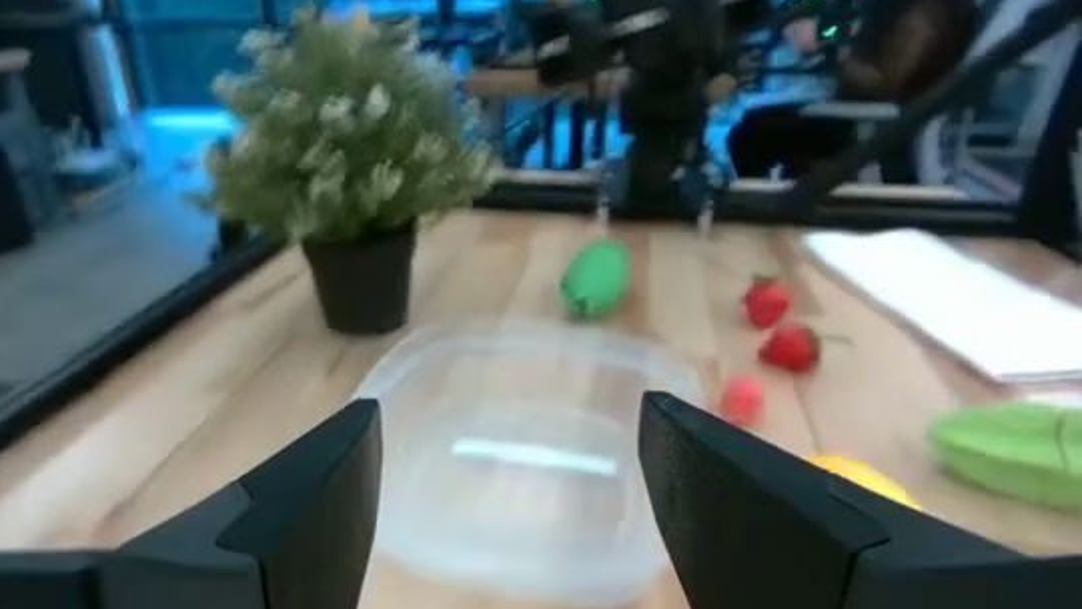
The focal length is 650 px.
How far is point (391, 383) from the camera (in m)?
0.35
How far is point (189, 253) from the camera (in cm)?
325.4
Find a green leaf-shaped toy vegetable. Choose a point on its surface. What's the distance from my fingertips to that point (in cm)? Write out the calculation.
Where the fingertips would meet: pixel (507, 424), depth ≈ 11.0 cm
Green leaf-shaped toy vegetable: pixel (1008, 445), depth ≈ 30.7 cm
Forward = object depth - fingertip depth = 30.7 - 11.0 = 19.7 cm
Right of the fingertips ≈ 25.9 cm
Down from the fingertips ≈ 4.5 cm
Distance = sqrt(forward^2 + right^2 + down^2) = sqrt(19.7^2 + 25.9^2 + 4.5^2) = 32.9 cm
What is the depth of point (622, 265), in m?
0.51
